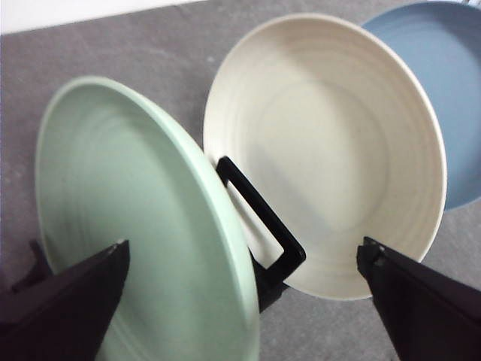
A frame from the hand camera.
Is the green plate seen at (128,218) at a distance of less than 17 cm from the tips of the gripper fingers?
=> yes
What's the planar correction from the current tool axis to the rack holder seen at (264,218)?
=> right: 1.5 cm, then down: 5.4 cm
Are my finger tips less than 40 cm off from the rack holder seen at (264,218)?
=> yes
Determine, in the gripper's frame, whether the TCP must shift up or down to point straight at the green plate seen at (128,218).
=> down
